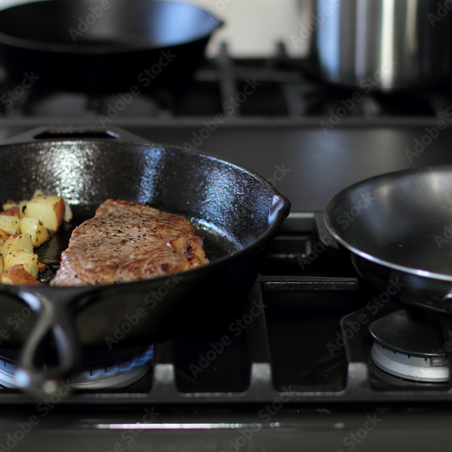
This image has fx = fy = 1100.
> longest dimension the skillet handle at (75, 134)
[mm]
117 millimeters.
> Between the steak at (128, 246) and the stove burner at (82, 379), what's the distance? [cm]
11.1 centimeters.
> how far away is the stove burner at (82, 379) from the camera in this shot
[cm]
71.1 centimeters.
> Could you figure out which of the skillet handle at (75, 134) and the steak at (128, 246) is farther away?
The skillet handle.
